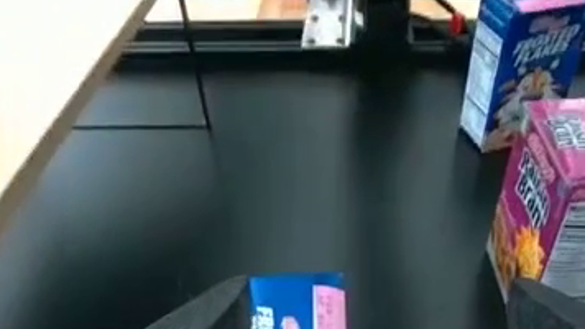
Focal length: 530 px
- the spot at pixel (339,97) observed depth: 0.511 metres
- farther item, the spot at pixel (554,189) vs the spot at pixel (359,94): The spot at pixel (359,94)
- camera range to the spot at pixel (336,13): 0.603 metres
